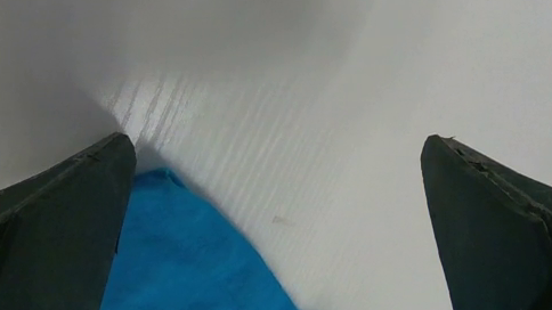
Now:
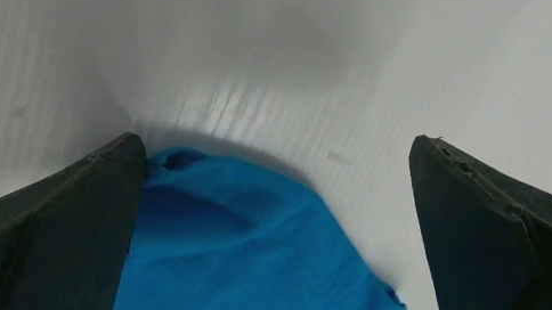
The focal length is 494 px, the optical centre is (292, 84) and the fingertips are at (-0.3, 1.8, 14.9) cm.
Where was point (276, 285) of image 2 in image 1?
out of view
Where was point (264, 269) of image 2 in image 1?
out of view
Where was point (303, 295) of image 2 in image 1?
out of view
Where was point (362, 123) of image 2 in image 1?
[304, 187]
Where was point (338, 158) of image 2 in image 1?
[282, 221]
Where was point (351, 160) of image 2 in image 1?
[294, 222]
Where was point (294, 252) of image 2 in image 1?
[235, 309]
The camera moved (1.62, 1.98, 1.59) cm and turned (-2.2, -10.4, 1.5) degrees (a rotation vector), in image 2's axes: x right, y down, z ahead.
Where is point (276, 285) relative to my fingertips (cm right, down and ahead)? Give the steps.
Match in image 1: out of view, so can't triangulate
Estimated depth: about 19.5 cm
Right of the camera = (x - centre x) * depth / focal length = (276 - 292) * 19.5 / 494 = -0.6 cm
Down from the camera = (y - centre y) * depth / focal length = (285 - 84) * 19.5 / 494 = 7.9 cm
Offset = (right, down, depth) - fingertips = (-0.6, 7.9, 19.5) - (-0.3, 1.8, 14.9) = (-0.3, 6.1, 4.6) cm
Is that point where the fingertips would close? no
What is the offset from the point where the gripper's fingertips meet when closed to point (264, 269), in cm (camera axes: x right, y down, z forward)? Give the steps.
Match in image 1: out of view, so can't triangulate
Estimated depth: about 18.9 cm
Right of the camera = (x - centre x) * depth / focal length = (264 - 292) * 18.9 / 494 = -1.1 cm
Down from the camera = (y - centre y) * depth / focal length = (269 - 84) * 18.9 / 494 = 7.1 cm
Offset = (right, down, depth) - fingertips = (-1.1, 7.1, 18.9) - (-0.3, 1.8, 14.9) = (-0.8, 5.3, 4.0) cm
Is that point where the fingertips would close? no
